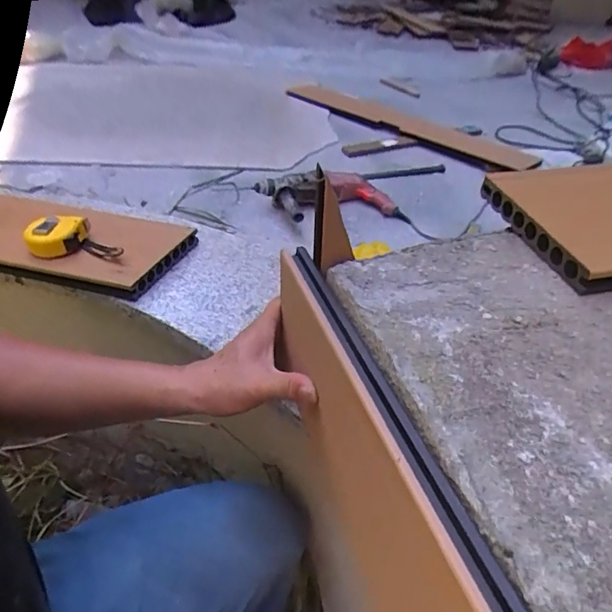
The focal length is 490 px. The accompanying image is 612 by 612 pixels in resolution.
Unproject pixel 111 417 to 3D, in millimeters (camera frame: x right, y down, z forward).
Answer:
(-185, 106, 464)

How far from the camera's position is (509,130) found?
222.7 centimetres

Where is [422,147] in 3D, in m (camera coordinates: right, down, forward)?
(0.453, -0.615, 1.890)

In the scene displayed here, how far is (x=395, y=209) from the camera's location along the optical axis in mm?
1450

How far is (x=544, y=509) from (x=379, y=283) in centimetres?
19.1

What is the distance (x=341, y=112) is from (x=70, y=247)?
2.026 meters

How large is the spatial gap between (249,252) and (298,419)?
0.295 meters

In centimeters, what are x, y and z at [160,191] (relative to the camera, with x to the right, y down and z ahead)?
(-46.4, -36.8, 155.8)

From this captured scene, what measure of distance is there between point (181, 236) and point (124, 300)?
0.129 m

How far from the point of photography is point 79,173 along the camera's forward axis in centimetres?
165.5

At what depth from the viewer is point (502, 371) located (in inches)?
12.34

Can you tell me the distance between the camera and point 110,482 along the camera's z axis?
923 mm

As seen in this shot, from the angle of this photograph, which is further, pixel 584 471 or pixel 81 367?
pixel 81 367

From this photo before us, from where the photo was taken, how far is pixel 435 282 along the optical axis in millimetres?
383

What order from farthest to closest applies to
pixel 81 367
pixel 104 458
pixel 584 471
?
pixel 104 458 → pixel 81 367 → pixel 584 471

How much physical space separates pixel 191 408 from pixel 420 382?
8.99 inches

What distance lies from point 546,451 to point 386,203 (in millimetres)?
1269

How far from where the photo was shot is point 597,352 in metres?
0.333

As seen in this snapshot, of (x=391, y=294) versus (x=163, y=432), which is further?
(x=163, y=432)

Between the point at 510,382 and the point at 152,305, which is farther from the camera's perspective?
the point at 152,305

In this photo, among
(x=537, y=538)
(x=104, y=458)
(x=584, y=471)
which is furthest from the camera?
(x=104, y=458)

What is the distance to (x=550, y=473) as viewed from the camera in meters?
0.262

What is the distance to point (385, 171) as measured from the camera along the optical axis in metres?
1.796
